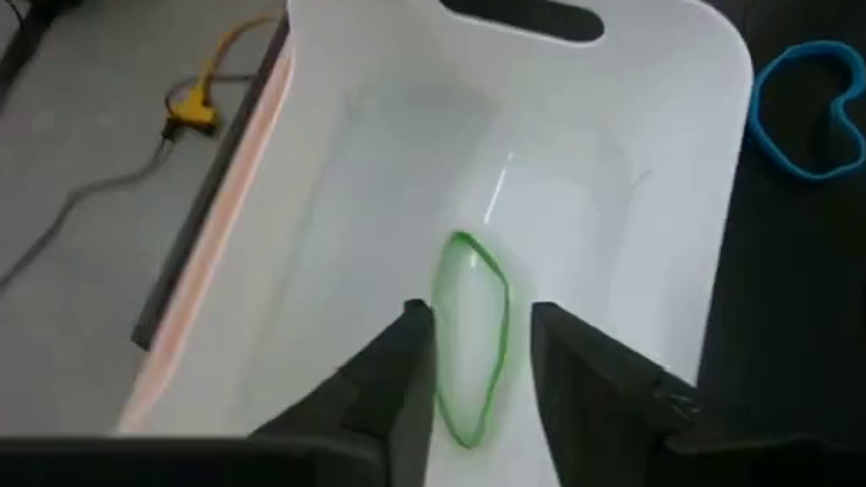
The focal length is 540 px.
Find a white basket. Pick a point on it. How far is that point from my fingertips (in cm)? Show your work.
Where the fingertips would meet: pixel (485, 325), depth ~ 11.0 cm
White basket: pixel (466, 124), depth ~ 21.8 cm
Ahead = object depth - fingertip depth = 21.8 - 11.0 = 10.8 cm
Right of the fingertips ~ 0.2 cm
Down from the fingertips ~ -6.2 cm
Straight-line distance = sqrt(ahead**2 + right**2 + down**2) = sqrt(10.8**2 + 0.2**2 + (-6.2)**2) = 12.5 cm
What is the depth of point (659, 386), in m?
0.070
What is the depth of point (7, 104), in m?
1.223
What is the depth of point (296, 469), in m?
0.035
